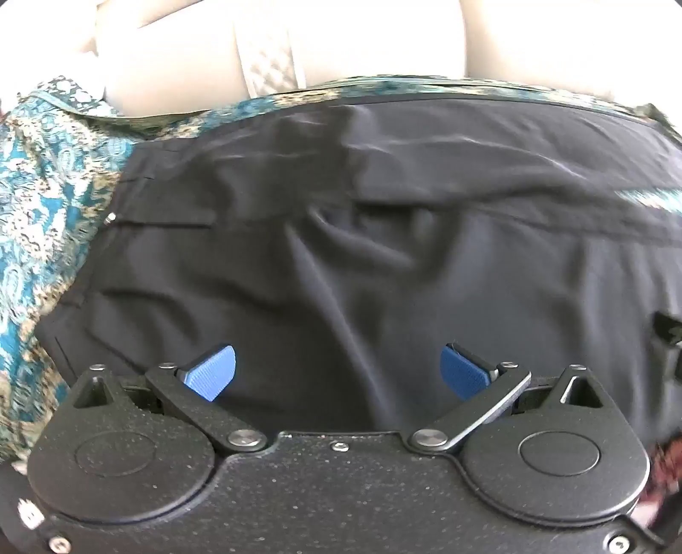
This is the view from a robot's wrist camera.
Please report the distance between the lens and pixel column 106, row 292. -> 24.7cm.
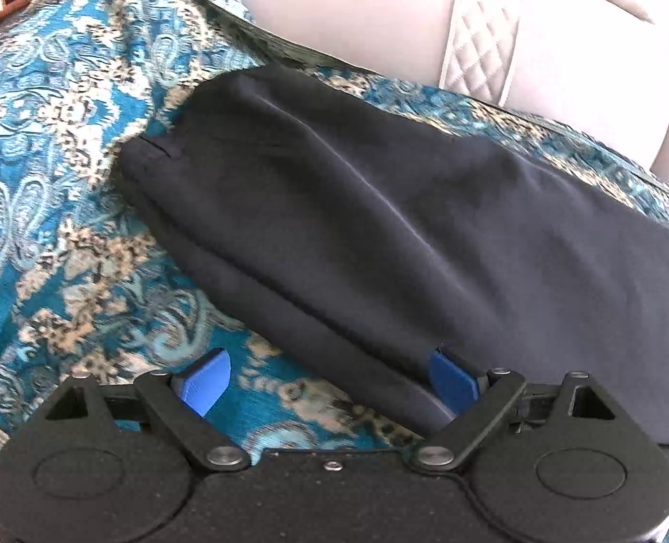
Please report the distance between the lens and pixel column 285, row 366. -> 18.0cm.
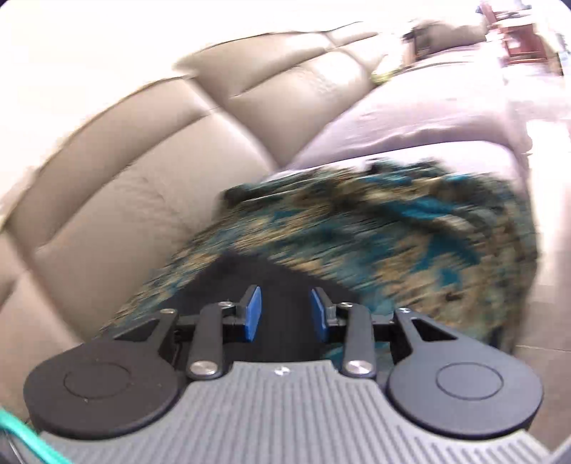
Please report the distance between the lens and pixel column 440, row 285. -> 16.7cm.
